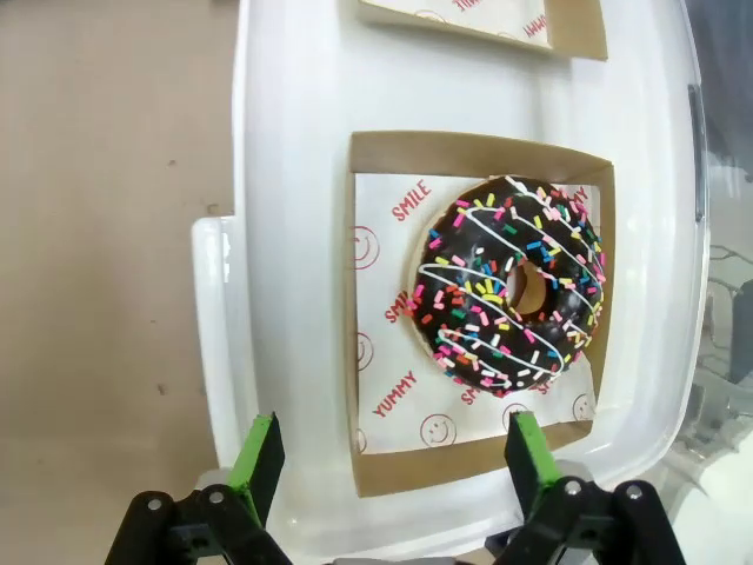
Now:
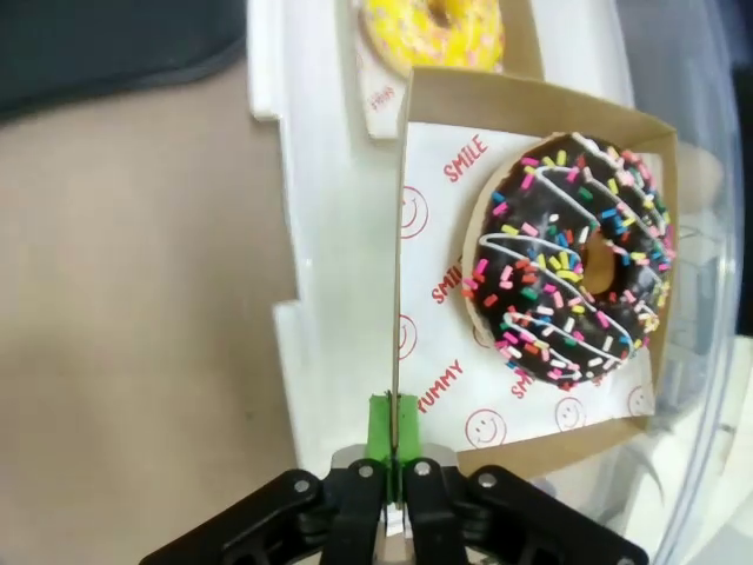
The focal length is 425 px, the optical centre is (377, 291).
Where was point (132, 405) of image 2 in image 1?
[21, 358]
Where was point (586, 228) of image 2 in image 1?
moved
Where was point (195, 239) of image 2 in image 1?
[114, 134]
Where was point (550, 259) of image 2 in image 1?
moved
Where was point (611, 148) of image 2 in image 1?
moved
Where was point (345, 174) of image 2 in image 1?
[323, 54]
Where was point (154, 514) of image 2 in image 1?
[51, 509]
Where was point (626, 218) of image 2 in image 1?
moved
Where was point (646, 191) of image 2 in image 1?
moved
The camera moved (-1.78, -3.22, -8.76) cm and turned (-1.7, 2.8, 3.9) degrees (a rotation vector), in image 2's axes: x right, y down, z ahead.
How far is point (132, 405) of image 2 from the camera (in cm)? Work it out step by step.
Match in image 1: (21, 358)
Lens distortion: too large to triangulate
Depth by eye ≈ 22.4 cm
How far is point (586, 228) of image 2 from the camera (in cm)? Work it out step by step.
Match in image 1: it moved, so can't triangulate
Depth by eye ≈ 12.0 cm
